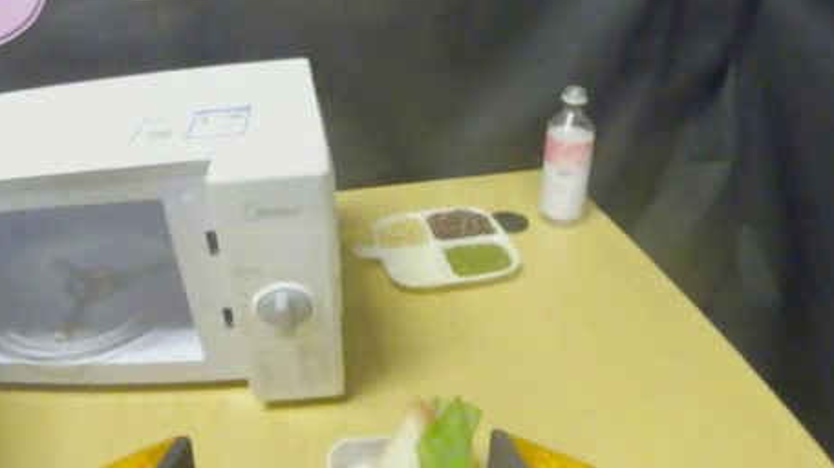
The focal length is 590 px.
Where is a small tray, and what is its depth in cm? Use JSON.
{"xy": [445, 249], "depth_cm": 66.4}
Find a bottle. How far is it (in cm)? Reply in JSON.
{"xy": [566, 158], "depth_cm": 66.0}
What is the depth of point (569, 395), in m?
0.457
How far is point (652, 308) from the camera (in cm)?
54.1
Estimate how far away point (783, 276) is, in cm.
74.7
